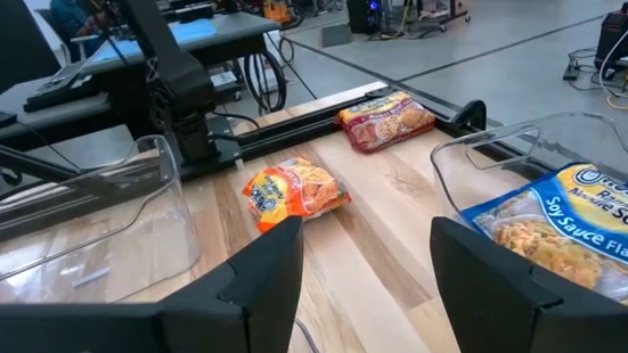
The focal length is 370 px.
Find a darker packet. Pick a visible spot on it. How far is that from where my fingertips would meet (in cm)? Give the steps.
Where the fingertips would meet: pixel (375, 232), depth ≈ 10.9 cm
Darker packet: pixel (385, 120), depth ≈ 57.8 cm
Ahead = object depth - fingertip depth = 57.8 - 10.9 = 46.9 cm
Right of the fingertips ≈ 6.1 cm
Down from the fingertips ≈ -9.5 cm
Straight-line distance = sqrt(ahead^2 + right^2 + down^2) = sqrt(46.9^2 + 6.1^2 + (-9.5)^2) = 48.2 cm
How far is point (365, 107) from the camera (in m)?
0.610
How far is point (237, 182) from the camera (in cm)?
57.0
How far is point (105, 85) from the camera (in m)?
0.751
